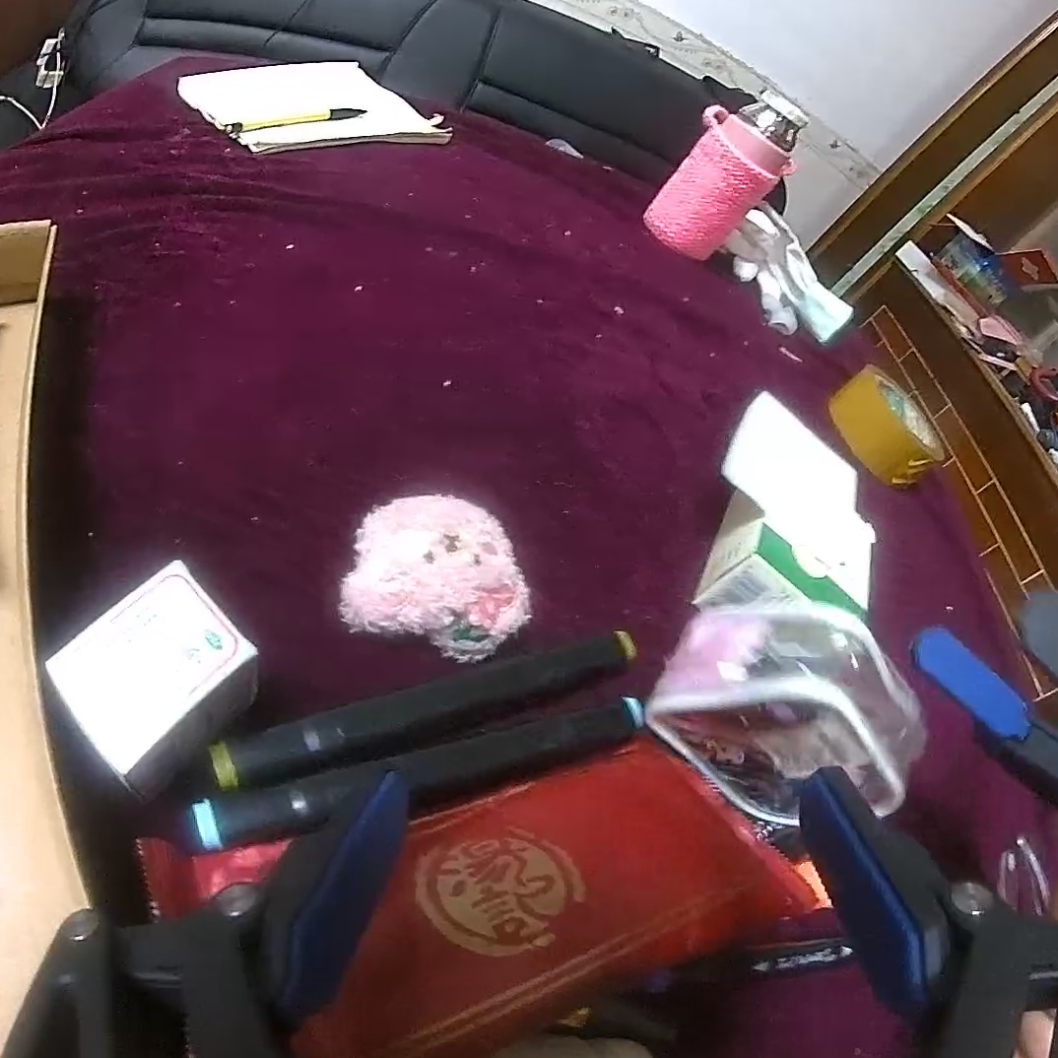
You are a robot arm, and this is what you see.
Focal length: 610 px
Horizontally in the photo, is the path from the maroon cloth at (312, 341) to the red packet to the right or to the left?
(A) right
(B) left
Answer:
(A)
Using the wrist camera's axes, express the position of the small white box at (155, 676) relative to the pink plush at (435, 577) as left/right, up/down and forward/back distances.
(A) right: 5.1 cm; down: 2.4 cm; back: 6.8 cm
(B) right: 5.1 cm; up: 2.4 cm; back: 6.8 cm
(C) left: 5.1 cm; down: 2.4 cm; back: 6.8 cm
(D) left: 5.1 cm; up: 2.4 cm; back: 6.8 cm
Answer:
(C)
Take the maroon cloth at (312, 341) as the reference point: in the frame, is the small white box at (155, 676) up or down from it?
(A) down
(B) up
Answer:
(A)
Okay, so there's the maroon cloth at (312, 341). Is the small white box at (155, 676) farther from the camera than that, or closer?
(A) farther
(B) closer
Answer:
(B)
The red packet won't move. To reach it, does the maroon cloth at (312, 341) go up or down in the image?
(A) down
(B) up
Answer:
(A)
